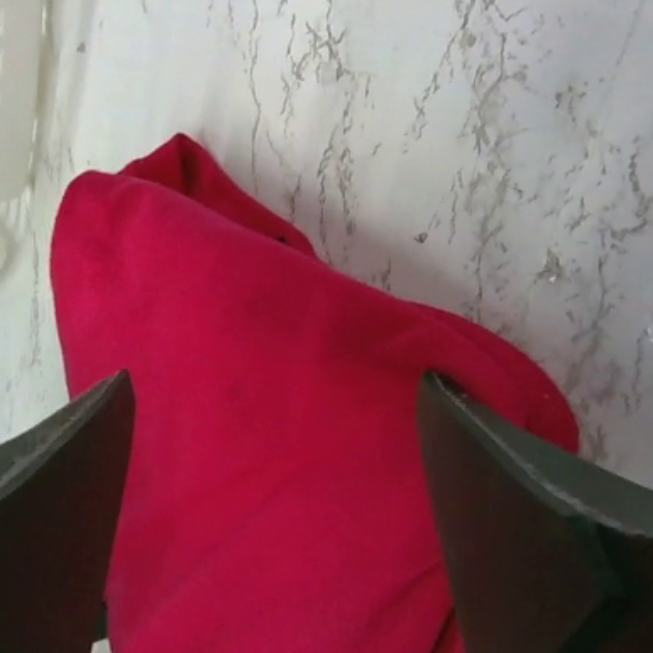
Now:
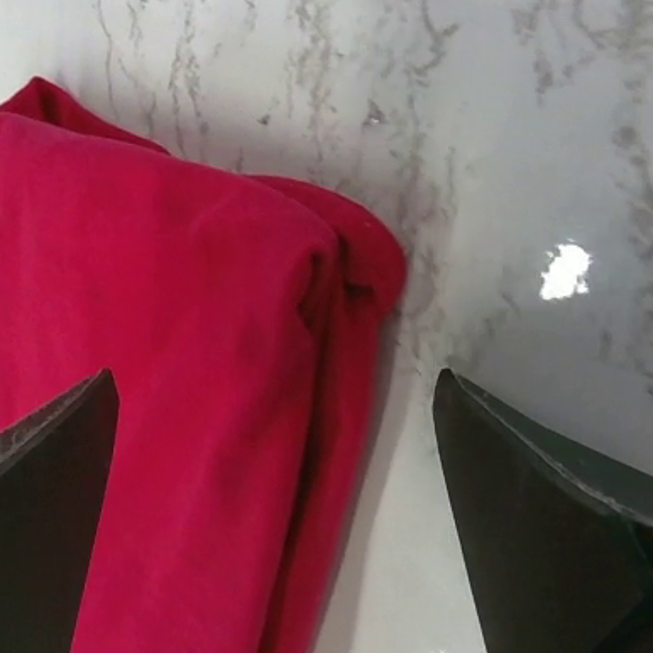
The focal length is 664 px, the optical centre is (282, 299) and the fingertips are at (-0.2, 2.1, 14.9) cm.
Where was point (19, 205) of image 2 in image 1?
[158, 293]
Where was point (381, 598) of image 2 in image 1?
out of view
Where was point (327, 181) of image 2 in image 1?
[486, 322]
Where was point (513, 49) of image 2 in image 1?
out of view
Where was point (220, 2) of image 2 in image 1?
[386, 100]
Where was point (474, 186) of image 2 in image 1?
out of view
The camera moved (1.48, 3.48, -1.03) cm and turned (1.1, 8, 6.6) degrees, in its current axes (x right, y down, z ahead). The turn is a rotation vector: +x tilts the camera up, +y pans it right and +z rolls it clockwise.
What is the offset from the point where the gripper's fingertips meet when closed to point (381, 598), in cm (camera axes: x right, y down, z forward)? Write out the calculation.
In image 1: out of view, so can't triangulate
Estimated depth ≈ 17.5 cm
Right of the camera = (x - centre x) * depth / focal length = (381 - 282) * 17.5 / 664 = 2.6 cm
Down from the camera = (y - centre y) * depth / focal length = (598 - 299) * 17.5 / 664 = 7.9 cm
From the fingertips = (right, down, depth) - fingertips = (2.6, 7.9, 17.5) - (-0.2, 2.1, 14.9) = (2.8, 5.8, 2.6) cm
Between the fingers? no
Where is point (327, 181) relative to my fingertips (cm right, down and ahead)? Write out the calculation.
In image 1: (486, 322)
Lens distortion: small
Corrected for the turn = (486, 322) rotated by (-1.1, -8, -6.6) degrees = (390, 316)
Disparity in y = 316 - 181 = 135 px
Pixels from centre = 316 - 299 = 17 px
Depth = (focal length * move down - pixels from centre * move ahead) / disparity = (664 * 3.48 - 17 * (-1.03)) / 135 = (2310.72 - (-17.51)) / 135 = 2328.23 / 135 = 17.2 cm
Right of the camera = (x - centre x) * depth / focal length = (327 - 282) * 17.2 / 664 = 1.2 cm
Down from the camera = (y - centre y) * depth / focal length = (181 - 299) * 17.2 / 664 = -3.1 cm
From the fingertips = (right, down, depth) - fingertips = (1.2, -3.1, 17.2) - (-0.2, 2.1, 14.9) = (1.4, -5.2, 2.3) cm
Between the fingers? no
